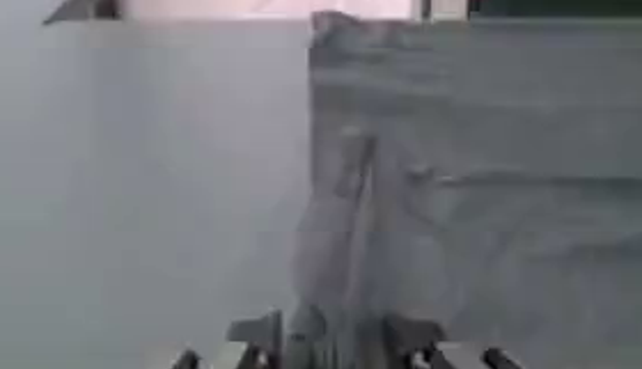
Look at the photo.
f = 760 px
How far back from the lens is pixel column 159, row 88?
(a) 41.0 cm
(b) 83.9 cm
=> (a)
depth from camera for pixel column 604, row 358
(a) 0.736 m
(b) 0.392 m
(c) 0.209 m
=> (c)
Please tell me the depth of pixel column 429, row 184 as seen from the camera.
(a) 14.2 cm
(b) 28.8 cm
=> (b)
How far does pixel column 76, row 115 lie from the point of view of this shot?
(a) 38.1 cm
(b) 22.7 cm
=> (a)
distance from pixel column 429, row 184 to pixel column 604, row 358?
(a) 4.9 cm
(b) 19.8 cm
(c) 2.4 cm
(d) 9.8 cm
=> (d)
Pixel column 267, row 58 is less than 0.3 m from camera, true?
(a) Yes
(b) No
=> (b)
